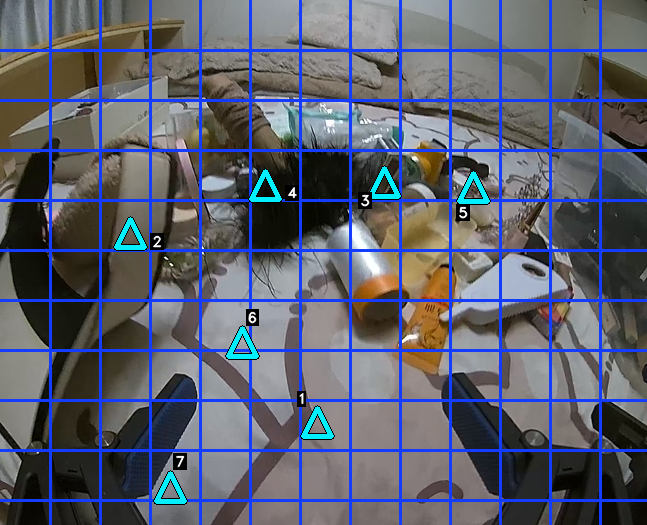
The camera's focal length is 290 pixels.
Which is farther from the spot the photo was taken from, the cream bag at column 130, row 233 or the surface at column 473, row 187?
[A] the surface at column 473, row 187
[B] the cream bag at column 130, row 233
[A] the surface at column 473, row 187

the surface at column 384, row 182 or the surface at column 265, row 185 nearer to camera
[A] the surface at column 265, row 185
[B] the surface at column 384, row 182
[A] the surface at column 265, row 185

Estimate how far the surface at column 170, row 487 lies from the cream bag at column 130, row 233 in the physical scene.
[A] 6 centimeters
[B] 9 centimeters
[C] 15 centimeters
[C] 15 centimeters

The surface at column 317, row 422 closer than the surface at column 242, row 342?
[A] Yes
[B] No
[A] Yes

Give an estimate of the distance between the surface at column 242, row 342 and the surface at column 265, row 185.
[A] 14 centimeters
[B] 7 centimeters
[A] 14 centimeters

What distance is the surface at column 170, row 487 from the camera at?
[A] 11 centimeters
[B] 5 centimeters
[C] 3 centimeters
[A] 11 centimeters

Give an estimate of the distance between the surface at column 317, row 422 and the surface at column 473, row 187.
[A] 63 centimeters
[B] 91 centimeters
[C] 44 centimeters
[C] 44 centimeters

